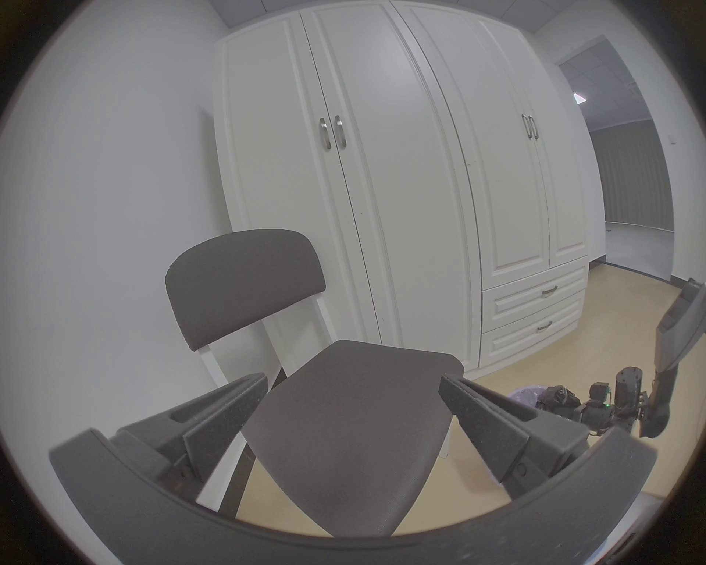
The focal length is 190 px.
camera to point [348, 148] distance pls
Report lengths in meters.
Approx. 0.499 meters

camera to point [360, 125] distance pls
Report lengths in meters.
Approx. 0.479 meters

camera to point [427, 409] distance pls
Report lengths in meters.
Approx. 0.266 meters

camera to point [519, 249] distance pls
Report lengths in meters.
Approx. 0.573 meters

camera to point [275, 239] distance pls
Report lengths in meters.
Approx. 0.459 meters

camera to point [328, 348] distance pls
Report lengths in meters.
Approx. 0.535 meters

